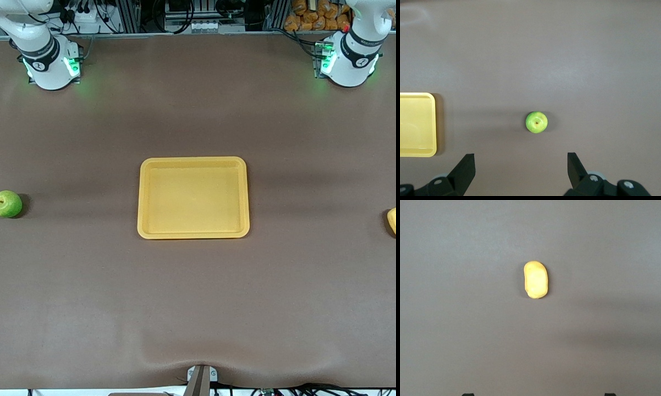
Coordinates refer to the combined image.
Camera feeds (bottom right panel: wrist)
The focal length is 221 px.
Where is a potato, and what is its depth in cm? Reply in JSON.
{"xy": [535, 280], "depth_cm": 52.6}
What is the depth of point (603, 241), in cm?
54.6
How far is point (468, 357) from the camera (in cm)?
63.3
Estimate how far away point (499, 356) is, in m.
0.63
